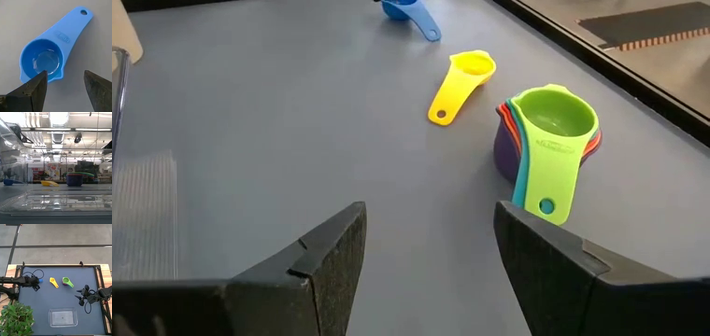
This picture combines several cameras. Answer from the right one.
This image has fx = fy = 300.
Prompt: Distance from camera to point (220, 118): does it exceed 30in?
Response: no

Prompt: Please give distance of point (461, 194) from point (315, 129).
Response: My estimate is 17.5cm.

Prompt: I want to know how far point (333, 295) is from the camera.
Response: Close to 7.1cm.

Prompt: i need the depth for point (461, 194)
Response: About 29.1cm.

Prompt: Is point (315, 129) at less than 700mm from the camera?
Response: yes

